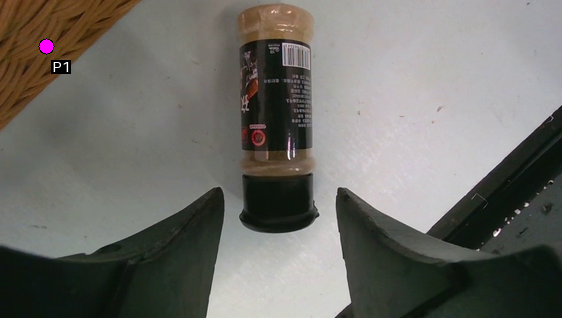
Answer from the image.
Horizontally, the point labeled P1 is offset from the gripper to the left.
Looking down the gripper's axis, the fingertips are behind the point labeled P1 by 4.1 centimeters.
